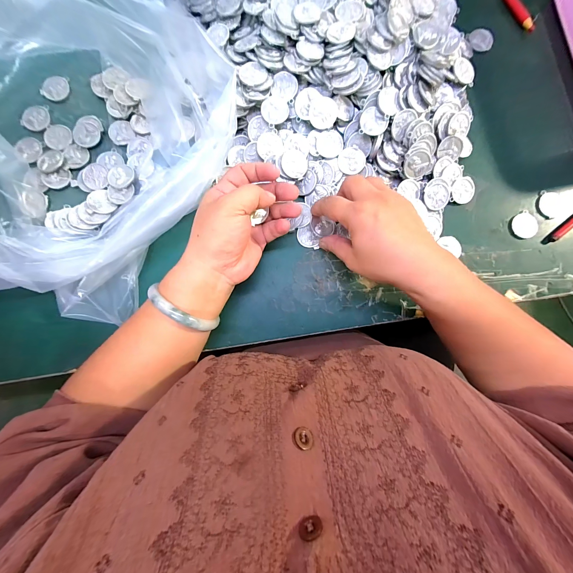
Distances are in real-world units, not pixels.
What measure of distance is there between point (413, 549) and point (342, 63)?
38.4 centimetres

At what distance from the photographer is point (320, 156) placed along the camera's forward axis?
29.1 centimetres

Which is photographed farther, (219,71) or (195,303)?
(219,71)

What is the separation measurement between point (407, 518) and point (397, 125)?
32.7 cm

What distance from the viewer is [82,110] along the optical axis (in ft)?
1.001

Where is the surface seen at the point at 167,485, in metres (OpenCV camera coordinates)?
(-0.064, 0.107, 0.141)

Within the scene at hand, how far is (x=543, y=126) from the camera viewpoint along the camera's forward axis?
13.06 inches

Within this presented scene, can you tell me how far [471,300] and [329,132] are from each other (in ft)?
0.723

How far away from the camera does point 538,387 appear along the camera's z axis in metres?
0.215

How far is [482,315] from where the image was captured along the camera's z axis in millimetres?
217

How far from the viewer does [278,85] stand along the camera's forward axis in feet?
0.916

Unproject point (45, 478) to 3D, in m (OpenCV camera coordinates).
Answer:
(-0.150, 0.120, 0.163)

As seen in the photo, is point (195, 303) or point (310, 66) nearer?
point (195, 303)

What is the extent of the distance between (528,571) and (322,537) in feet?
0.290

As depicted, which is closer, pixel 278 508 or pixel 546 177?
pixel 278 508

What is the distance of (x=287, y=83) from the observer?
279 millimetres

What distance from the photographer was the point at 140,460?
0.153 meters

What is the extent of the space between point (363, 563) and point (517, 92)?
499 mm

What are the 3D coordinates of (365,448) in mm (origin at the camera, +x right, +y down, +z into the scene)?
(49, 100, 162)

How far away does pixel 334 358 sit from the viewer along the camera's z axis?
0.227 m

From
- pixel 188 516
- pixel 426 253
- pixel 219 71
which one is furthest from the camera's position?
pixel 219 71

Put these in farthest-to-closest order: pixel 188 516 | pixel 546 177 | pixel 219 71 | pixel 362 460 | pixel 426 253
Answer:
pixel 546 177
pixel 219 71
pixel 426 253
pixel 362 460
pixel 188 516

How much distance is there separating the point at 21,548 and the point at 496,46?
0.603 meters
